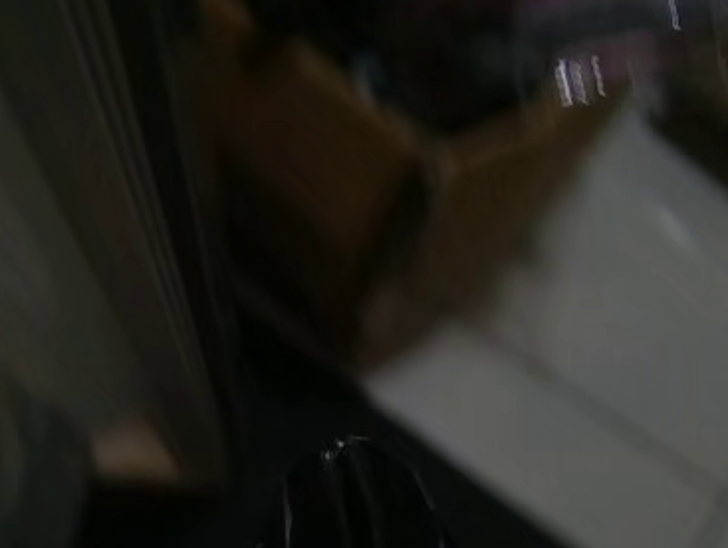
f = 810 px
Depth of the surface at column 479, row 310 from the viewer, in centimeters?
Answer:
78.8 cm
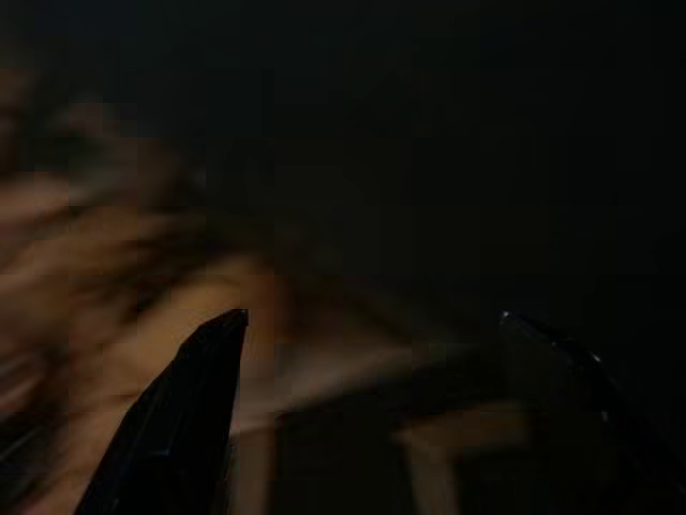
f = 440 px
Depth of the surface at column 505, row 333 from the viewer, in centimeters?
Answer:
10.9 cm
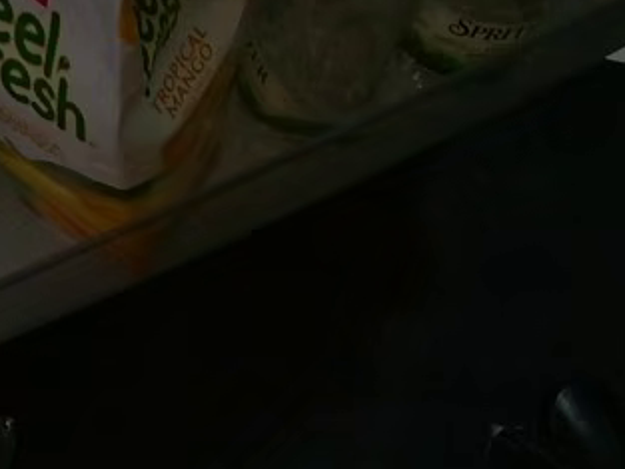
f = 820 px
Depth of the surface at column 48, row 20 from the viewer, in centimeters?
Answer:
17.6 cm
